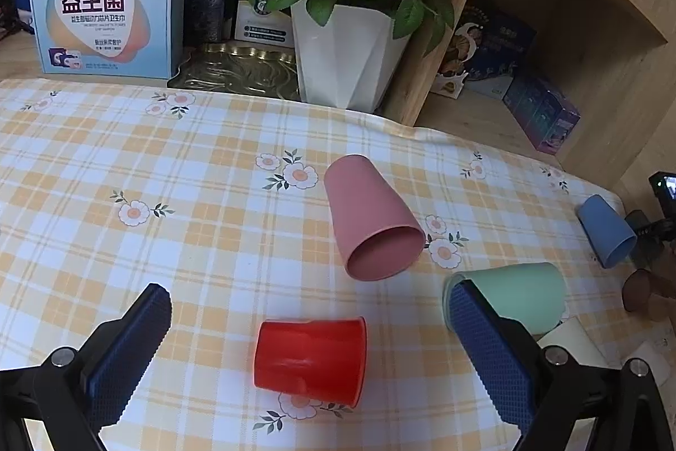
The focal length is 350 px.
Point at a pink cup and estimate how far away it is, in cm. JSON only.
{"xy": [369, 219], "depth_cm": 26.3}
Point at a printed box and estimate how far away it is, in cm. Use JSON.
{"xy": [106, 7], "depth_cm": 40.6}
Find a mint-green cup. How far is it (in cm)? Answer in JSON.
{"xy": [518, 295], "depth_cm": 24.2}
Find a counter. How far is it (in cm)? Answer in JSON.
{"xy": [87, 205], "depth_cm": 28.6}
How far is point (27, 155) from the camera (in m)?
0.307
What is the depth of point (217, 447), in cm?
17.6
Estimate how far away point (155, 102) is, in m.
0.416
